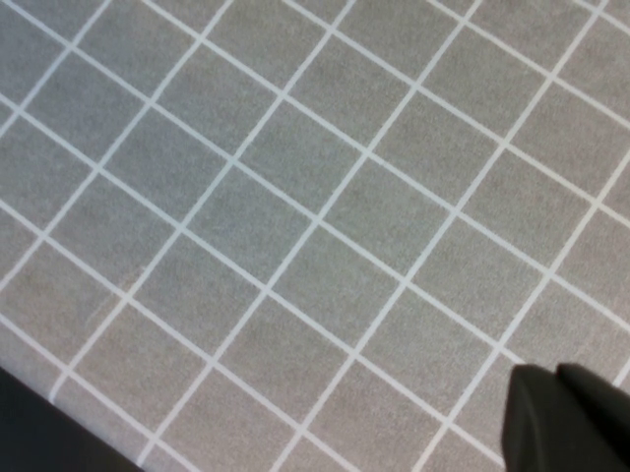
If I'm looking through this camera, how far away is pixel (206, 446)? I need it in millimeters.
260 mm.
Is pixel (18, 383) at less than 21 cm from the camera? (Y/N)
N.
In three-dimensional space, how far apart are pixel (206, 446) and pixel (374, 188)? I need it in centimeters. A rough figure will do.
14 cm.
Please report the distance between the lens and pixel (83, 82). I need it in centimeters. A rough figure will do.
29 cm.
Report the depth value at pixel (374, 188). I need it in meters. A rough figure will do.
0.28 m.
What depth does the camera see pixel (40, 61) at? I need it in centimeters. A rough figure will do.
29 cm.
